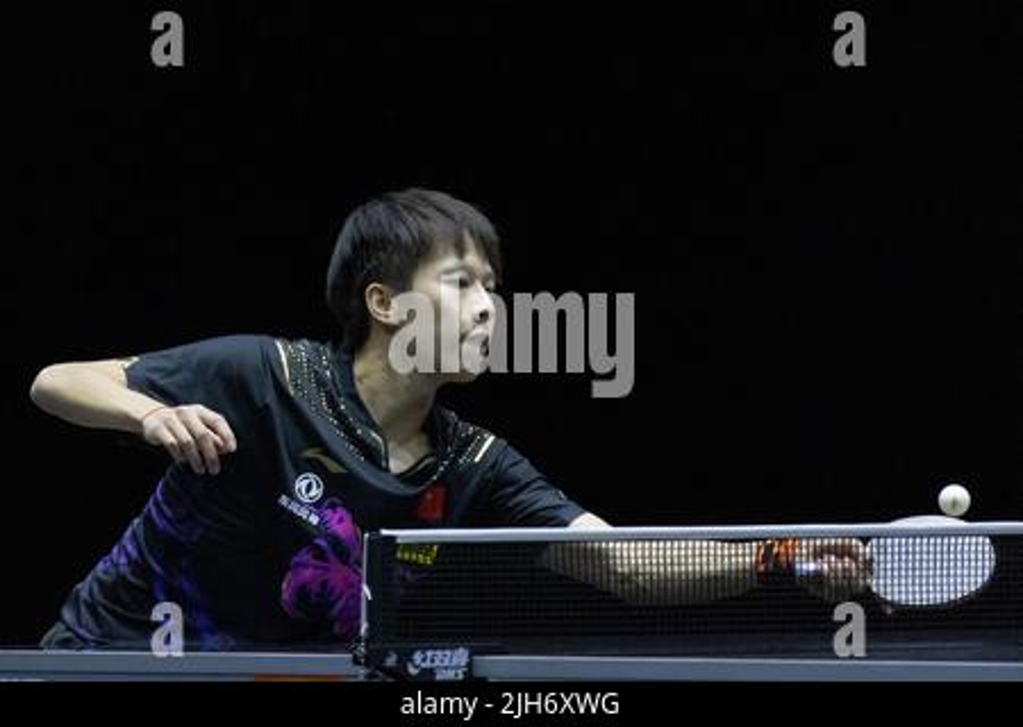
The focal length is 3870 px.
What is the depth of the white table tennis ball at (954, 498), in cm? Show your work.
Edges: (955, 483), (955, 518)
True size: about 7.0 cm
Size in the image = 518 - 483 = 35 px
Distance from the camera = focal length * true size / size in the image = 3870 * 7.0 / 35 = 774.0 cm
